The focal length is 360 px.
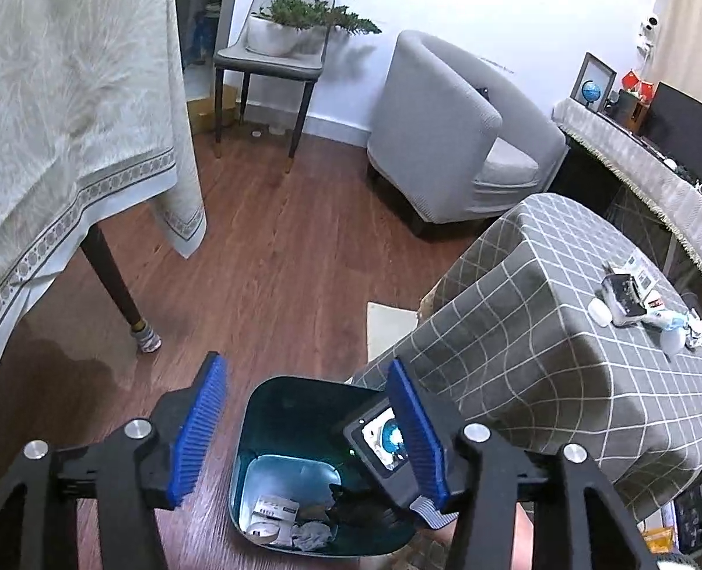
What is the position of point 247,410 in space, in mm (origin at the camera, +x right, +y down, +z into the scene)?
(-119, 151, 395)

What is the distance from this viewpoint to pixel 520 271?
358mm

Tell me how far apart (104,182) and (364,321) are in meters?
0.727

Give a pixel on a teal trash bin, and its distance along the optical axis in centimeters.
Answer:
(271, 408), 48.6 centimeters

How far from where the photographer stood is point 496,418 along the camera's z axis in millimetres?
366

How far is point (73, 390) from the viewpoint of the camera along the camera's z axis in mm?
545

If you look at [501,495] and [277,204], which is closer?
[501,495]

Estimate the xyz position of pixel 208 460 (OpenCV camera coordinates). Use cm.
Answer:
(-25.4, 33.0, 57.0)

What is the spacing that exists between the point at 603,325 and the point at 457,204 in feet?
2.962

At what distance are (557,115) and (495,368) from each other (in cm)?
180.3

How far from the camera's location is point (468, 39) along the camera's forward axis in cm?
134.5

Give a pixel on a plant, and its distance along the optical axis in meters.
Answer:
(283, 35), 1.085 meters

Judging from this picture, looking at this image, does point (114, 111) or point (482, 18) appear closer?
point (114, 111)

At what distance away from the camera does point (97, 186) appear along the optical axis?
28.2 centimetres

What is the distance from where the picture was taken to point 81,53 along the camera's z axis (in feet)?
0.603

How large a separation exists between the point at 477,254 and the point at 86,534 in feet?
2.644

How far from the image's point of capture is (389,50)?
1417 millimetres

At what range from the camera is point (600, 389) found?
260 mm

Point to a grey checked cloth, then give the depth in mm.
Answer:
[568, 349], 293 mm

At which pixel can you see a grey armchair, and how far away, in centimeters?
(457, 140), 99.9 centimeters

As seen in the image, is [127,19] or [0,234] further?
[127,19]
